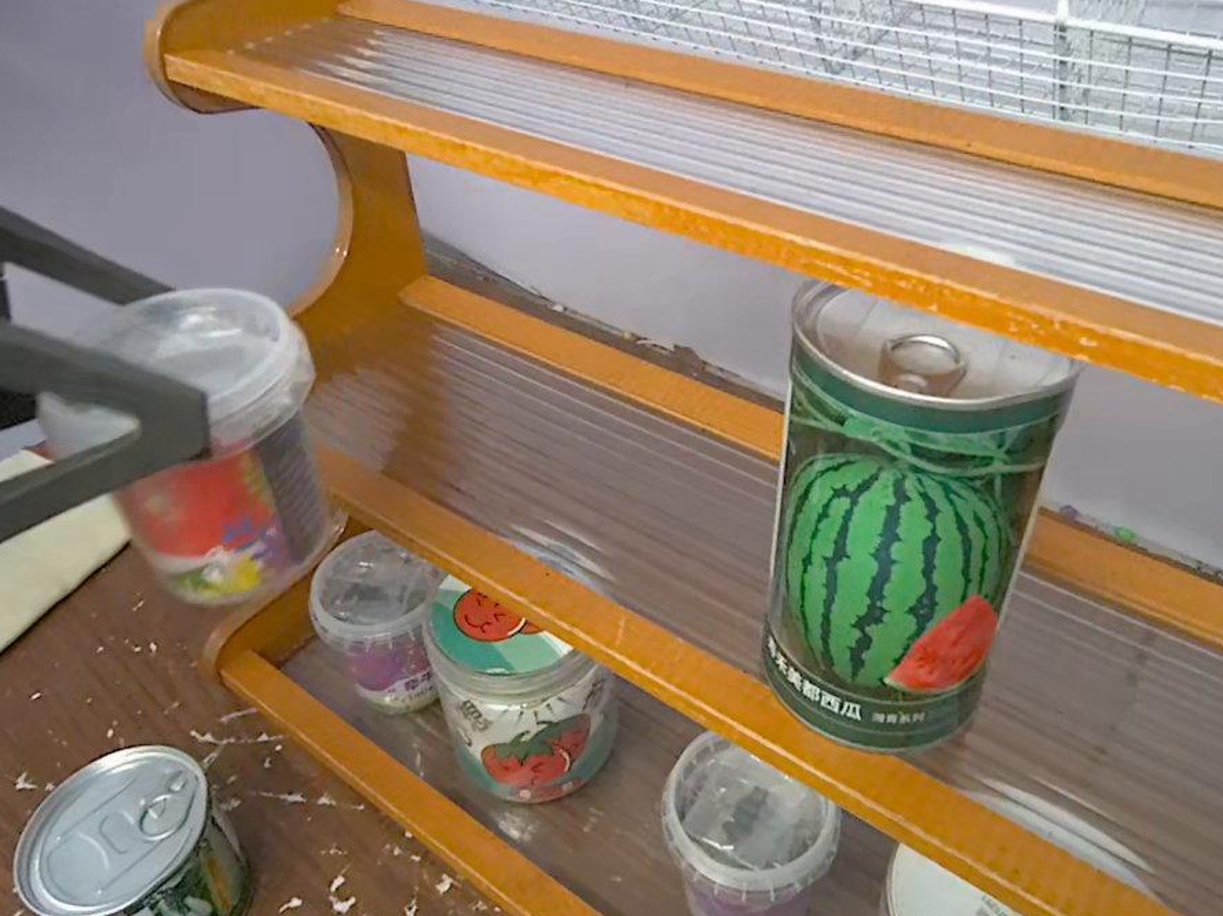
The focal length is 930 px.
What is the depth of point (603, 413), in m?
0.428
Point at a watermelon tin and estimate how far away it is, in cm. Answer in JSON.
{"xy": [929, 407], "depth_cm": 21.5}
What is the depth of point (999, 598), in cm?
26.1
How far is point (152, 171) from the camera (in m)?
0.738
